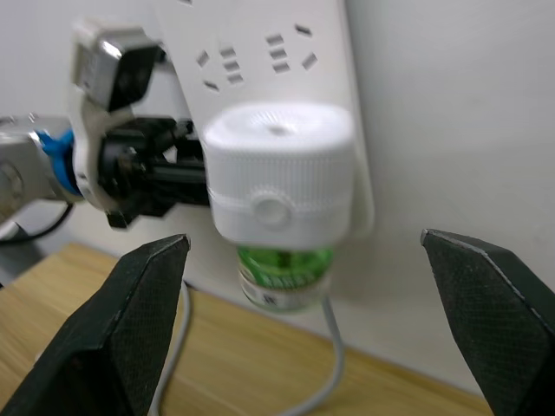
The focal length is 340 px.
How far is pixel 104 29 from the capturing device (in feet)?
0.50

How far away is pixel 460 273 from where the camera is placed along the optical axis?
83 mm

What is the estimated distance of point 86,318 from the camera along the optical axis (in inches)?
2.42

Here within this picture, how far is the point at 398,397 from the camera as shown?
29.2 centimetres

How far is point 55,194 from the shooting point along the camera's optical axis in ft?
0.77

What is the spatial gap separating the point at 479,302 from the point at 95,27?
0.598 feet

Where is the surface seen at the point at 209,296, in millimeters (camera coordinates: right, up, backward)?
(-89, -115, -438)

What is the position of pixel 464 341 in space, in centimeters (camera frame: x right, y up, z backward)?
(4.6, -3.2, -8.1)

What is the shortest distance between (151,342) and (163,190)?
0.14 meters

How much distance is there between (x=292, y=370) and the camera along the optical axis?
0.33 meters

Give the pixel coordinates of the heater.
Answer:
(280, 177)

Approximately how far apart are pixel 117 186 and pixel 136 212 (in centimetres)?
2.1

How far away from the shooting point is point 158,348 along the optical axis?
0.254 ft

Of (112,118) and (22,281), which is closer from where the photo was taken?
(112,118)

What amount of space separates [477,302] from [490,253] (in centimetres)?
1.2

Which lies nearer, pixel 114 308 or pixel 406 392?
pixel 114 308

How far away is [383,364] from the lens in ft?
1.04

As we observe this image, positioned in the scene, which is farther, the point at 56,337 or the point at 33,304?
the point at 33,304
